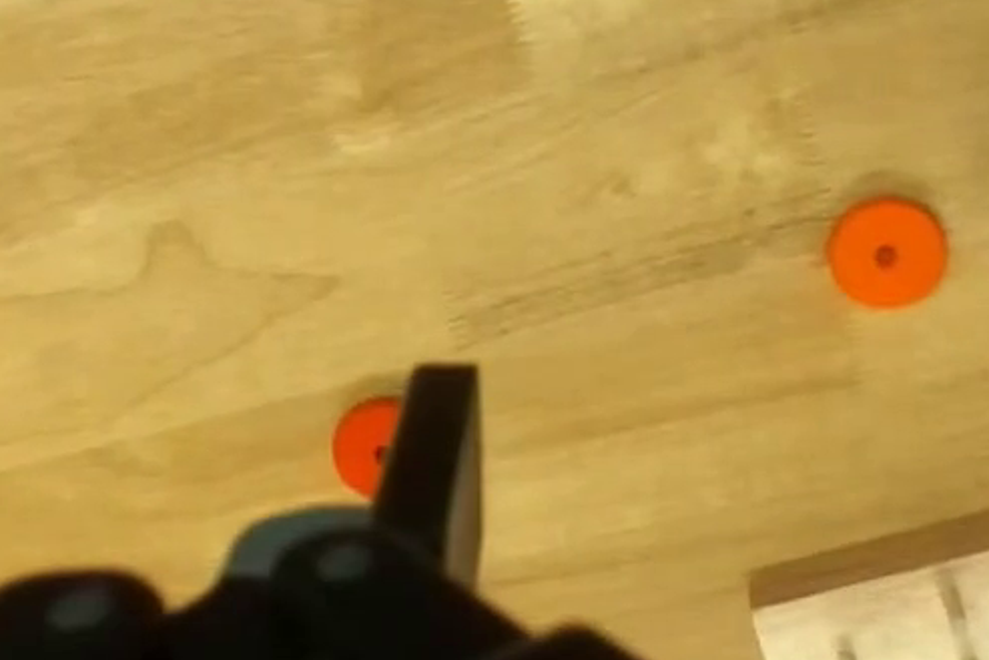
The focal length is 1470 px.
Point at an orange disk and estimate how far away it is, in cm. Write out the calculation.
Position in the image: (887, 237)
Opposite edges: (827, 252), (947, 252)
Size in the image = 947 − 827 = 120 px
Actual size ≈ 3.9 cm
Depth = focal length × actual size ÷ size in the image = 1470 × 3.9 ÷ 120 = 47.8 cm
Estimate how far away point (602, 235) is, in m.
0.492
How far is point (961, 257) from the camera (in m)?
0.488
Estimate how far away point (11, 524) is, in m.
0.531
